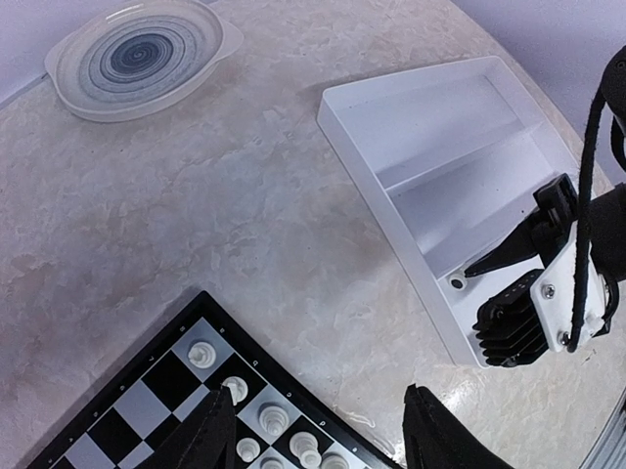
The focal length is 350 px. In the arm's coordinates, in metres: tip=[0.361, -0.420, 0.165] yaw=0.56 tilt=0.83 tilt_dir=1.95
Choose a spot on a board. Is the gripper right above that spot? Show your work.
Board: pixel (124, 424)
Spot straight below the gripper: (280, 379)
Error right in the picture ≈ -0.111 m
Error up in the picture ≈ -0.039 m
Picture right, in the arm's axes = (cos(yaw), sin(yaw)) = (cos(0.56), sin(0.56)) = (0.847, 0.531)
Picture up, in the arm's axes = (-sin(yaw), cos(yaw)) = (-0.531, 0.847)
Move = error right × picture right + error up × picture up = -0.111 × (0.847, 0.531) + (-0.039) × (-0.531, 0.847) = (-0.073, -0.092) m
Target = tip + move = (0.361, -0.420) + (-0.073, -0.092) = (0.288, -0.512) m
Length of the move = √((-0.073)² + (-0.092)²) = 0.117 m
Lined up (within 0.02 m)? 0.117 ≥ 0.02, so no
